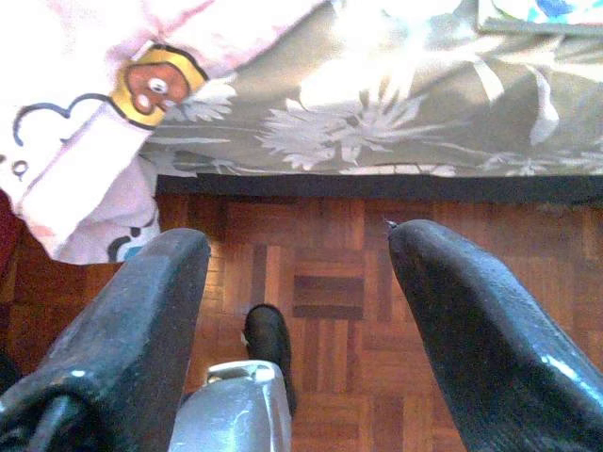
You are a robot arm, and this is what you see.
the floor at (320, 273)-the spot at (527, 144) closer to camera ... the spot at (527, 144)
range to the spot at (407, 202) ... 0.70 meters
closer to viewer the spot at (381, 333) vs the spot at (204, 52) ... the spot at (204, 52)
